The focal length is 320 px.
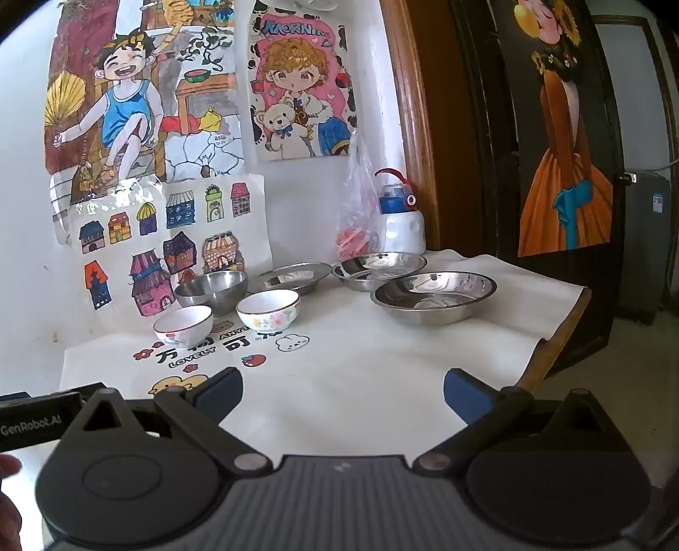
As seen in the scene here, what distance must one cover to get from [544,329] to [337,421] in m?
0.265

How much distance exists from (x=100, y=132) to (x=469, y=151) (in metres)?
0.834

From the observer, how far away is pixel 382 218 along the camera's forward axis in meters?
0.629

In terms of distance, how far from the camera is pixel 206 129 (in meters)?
0.475

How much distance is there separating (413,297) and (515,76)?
2.715 feet

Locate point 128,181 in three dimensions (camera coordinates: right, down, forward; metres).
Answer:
(-0.363, -0.191, 0.414)

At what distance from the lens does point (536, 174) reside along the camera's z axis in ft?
2.600

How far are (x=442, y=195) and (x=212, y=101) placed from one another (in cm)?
53.8

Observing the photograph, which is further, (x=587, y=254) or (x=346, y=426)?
(x=587, y=254)

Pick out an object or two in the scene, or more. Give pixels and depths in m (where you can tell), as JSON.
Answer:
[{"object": "plastic bag", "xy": [356, 211], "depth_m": 0.627}, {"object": "steel bowl", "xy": [211, 292]}, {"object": "steel plates", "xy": [294, 276], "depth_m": 0.592}, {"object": "floral bowl", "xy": [268, 310]}]

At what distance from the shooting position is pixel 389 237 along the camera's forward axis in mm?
642

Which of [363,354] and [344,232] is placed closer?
[363,354]

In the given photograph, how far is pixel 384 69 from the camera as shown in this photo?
0.632 meters

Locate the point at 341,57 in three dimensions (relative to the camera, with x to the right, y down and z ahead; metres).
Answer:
(-0.006, -0.563, 0.593)

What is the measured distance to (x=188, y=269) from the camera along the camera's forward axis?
518mm

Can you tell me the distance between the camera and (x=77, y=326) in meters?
0.400

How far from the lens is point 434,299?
1.374 feet

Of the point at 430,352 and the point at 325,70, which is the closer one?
the point at 430,352
